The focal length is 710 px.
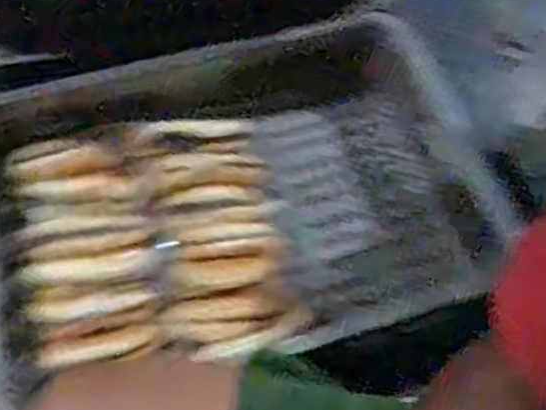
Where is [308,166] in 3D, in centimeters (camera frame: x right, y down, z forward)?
(5.0, -5.5, 100.1)

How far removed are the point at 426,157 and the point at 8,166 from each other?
0.567 meters

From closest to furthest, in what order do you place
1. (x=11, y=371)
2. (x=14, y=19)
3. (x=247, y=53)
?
(x=11, y=371)
(x=14, y=19)
(x=247, y=53)

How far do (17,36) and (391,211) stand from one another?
21.75 inches

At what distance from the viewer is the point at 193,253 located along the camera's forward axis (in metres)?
0.883

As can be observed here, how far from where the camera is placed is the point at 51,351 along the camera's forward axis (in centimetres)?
80.6

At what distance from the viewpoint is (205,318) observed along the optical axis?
0.839 metres

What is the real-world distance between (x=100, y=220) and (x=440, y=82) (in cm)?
52.9

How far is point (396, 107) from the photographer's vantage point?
3.439 feet

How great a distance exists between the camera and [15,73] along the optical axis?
950mm

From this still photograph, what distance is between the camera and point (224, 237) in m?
0.898

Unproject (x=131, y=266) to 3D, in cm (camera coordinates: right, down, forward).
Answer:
(-17.2, 7.4, 86.5)

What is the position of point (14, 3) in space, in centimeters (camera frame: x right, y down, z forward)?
(-32.9, -25.6, 88.7)

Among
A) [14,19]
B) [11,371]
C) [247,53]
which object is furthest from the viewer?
[247,53]

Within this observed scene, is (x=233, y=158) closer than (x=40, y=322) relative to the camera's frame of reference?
No

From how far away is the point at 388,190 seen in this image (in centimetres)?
99.5

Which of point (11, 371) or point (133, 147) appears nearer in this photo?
point (11, 371)

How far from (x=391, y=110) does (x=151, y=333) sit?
1.581 ft

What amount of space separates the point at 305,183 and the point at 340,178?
5.2cm

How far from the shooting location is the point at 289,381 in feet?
1.851

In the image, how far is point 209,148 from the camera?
947 mm

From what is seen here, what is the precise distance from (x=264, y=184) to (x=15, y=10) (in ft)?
1.288
